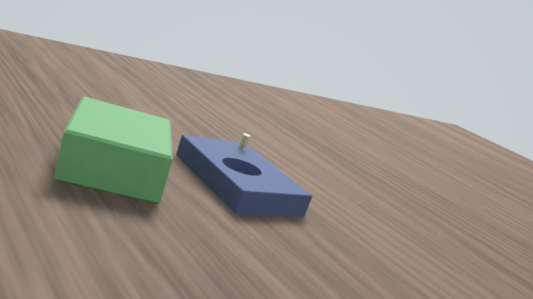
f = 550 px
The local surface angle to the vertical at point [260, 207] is 0 deg.
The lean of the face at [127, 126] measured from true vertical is 90 deg.
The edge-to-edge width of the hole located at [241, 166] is 0.03 m.
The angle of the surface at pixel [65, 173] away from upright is 0 deg.
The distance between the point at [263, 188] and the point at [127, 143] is 0.09 m.
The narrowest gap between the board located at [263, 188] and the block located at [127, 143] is 0.02 m.
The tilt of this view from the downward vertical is 75 deg.
